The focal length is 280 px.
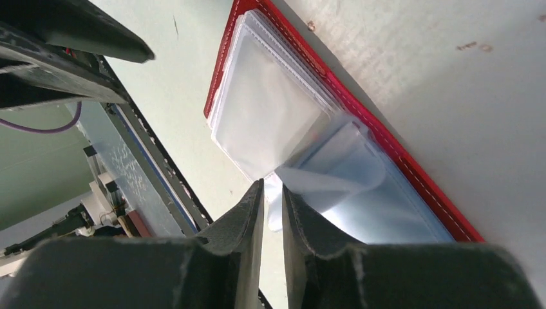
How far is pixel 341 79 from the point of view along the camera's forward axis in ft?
0.371

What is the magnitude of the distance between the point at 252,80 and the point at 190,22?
0.071m

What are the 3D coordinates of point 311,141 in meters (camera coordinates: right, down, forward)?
(0.017, -0.006, 0.129)

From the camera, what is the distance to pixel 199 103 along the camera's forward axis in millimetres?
211

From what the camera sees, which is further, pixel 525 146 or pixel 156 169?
pixel 156 169

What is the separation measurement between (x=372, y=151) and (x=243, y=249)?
0.068m

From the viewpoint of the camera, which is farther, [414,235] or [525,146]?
[414,235]

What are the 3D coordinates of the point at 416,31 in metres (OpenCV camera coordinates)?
(0.044, -0.038, 0.086)

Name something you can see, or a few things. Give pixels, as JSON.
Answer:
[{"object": "clear sleeve", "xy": [335, 174]}]

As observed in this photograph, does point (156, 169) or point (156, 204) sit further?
point (156, 204)

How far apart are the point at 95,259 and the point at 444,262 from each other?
41 mm

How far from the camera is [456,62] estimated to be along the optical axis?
0.082 metres

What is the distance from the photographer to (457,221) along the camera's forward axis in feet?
0.327

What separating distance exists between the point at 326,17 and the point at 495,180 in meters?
0.081

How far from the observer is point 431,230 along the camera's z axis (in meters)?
0.104

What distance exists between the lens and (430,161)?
10.1 cm

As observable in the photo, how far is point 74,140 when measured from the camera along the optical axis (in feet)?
4.927

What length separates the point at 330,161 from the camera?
0.125 meters
